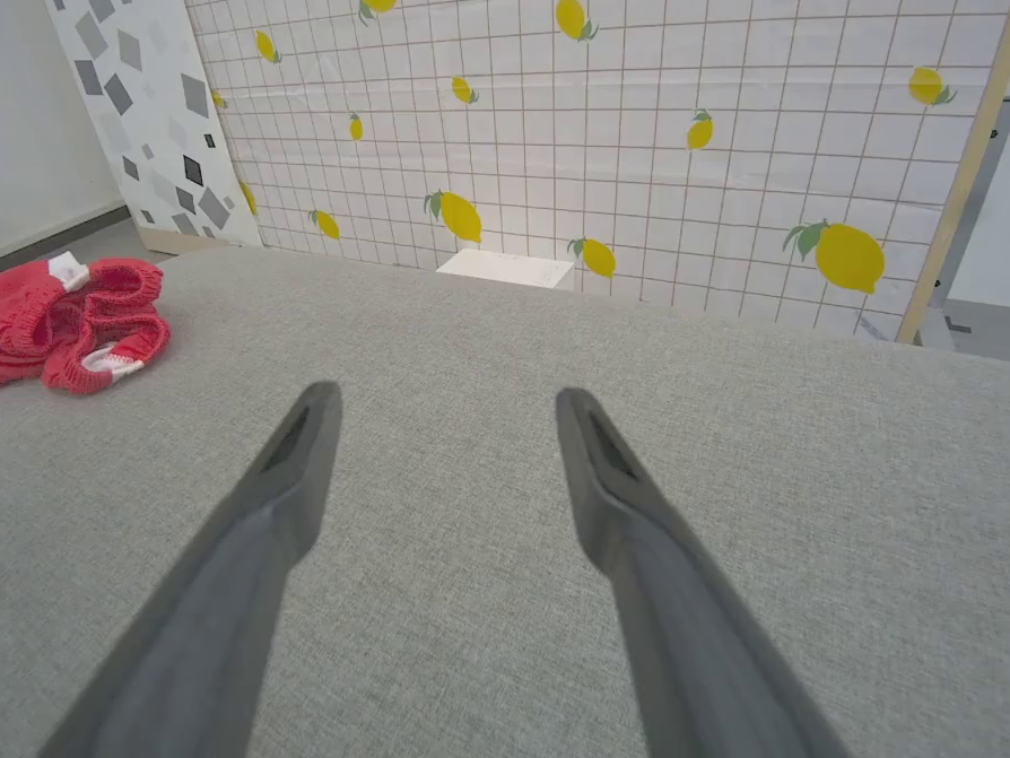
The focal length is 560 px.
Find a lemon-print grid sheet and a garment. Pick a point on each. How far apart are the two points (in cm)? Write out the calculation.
Lemon-print grid sheet: at (531, 101), depth ≈ 83.6 cm
Garment: at (59, 324), depth ≈ 37.9 cm
Difference across the image ≈ 54.0 cm
Depth difference = 83.6 - 37.9 = 45.7 cm
Straight-line distance = √(difference across the image² + depth difference²) = √(54.0² + 45.7²) = 70.7 cm
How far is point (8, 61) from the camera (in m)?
1.594
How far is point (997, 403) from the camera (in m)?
0.265
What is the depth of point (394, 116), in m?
0.978
